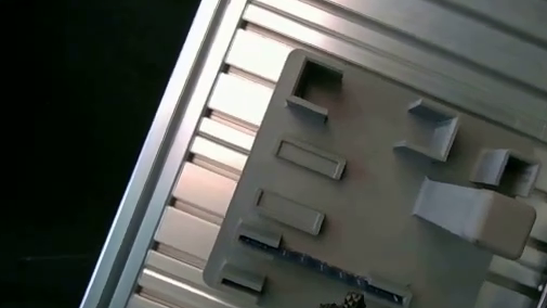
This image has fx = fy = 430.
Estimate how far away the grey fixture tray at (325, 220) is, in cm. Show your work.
Actual size ~ 21.5 cm
Opposite edges: (247, 163), (490, 258)
Size in pixels = sqrt((490 - 247)**2 + (258 - 163)**2) = 261 px
Depth = focal length * actual size / size in pixels = 430 * 21.5 / 261 = 35.4 cm
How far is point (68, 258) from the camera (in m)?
1.145
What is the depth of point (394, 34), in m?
0.359
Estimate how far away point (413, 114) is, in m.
0.351
